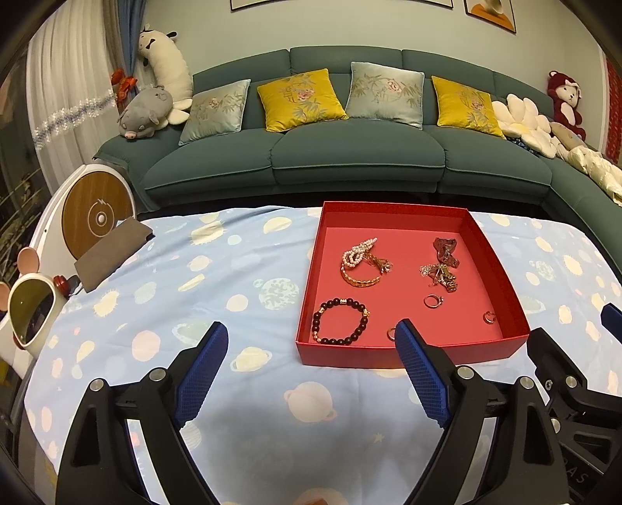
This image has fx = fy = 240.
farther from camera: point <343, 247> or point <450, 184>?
Point <450, 184>.
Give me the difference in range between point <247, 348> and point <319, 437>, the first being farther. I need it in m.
0.075 m.
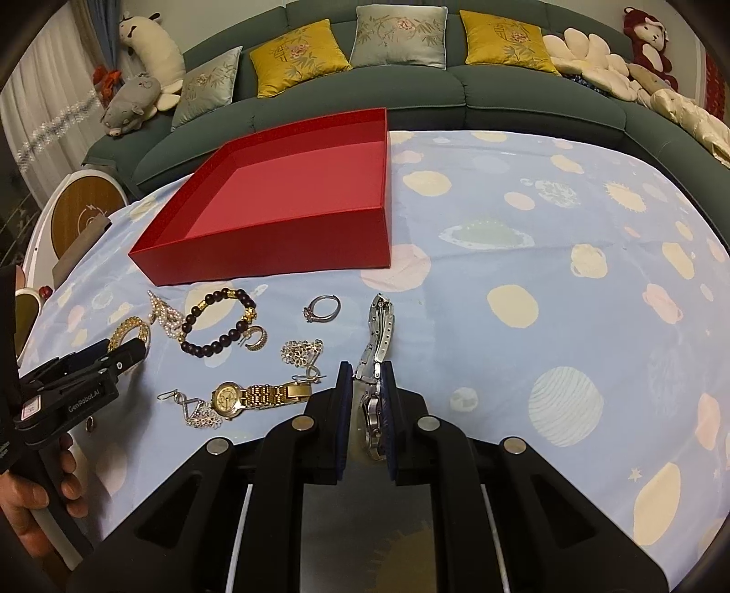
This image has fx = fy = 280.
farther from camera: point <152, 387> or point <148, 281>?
Point <148, 281>.
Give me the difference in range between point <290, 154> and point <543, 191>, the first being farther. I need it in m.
0.129 m.
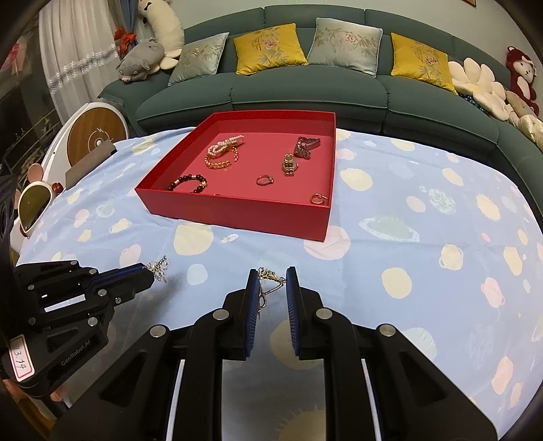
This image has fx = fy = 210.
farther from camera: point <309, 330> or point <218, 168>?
Point <218, 168>.
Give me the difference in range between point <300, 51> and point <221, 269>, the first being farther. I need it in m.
0.732 m.
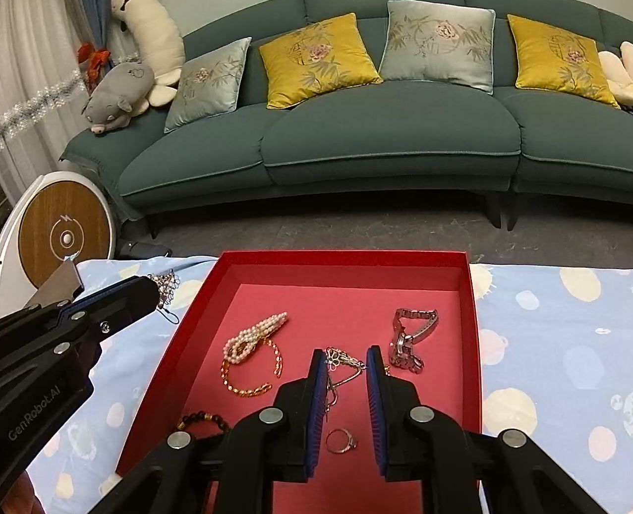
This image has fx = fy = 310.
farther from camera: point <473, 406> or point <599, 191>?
Point <599, 191>.
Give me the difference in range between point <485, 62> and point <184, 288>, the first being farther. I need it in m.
0.420 m.
